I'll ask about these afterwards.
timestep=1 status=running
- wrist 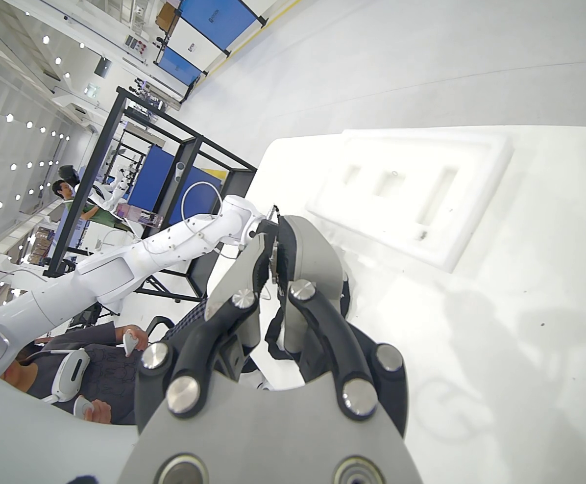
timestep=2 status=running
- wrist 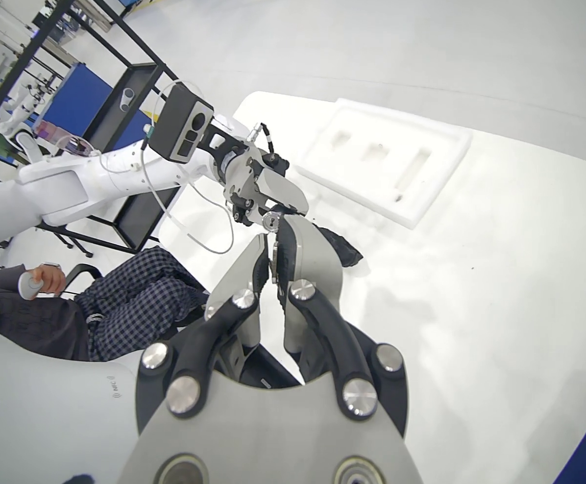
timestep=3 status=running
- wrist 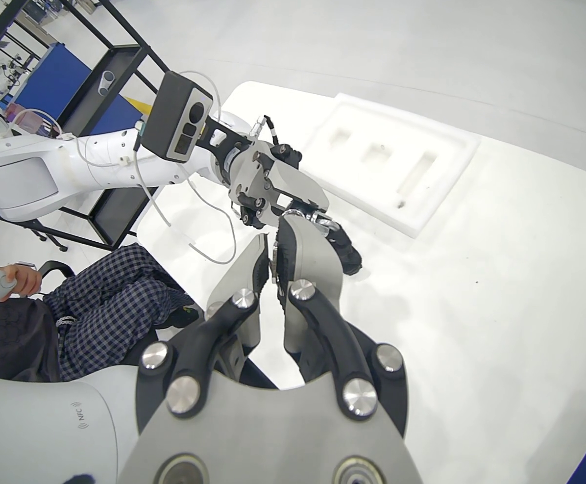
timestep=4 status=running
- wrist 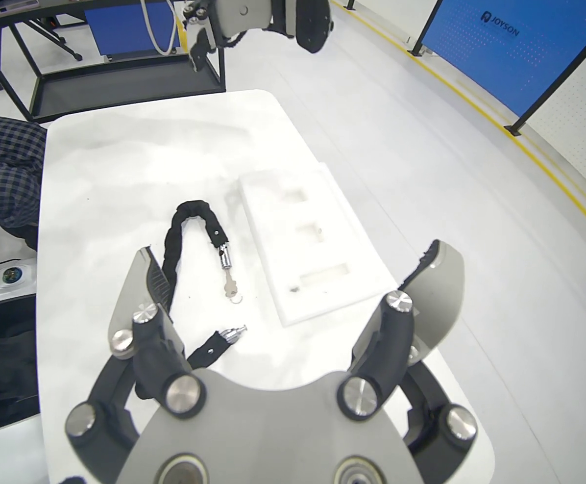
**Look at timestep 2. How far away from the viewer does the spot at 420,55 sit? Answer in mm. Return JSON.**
{"value_mm": 1234}

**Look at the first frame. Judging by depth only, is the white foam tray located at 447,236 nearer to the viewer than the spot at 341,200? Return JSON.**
{"value": true}

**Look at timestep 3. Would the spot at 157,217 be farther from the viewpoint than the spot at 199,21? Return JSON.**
{"value": false}

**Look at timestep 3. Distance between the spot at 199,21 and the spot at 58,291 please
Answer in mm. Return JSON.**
{"value_mm": 2760}

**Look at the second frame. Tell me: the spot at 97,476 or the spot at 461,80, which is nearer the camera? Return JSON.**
{"value": "spot at 97,476"}

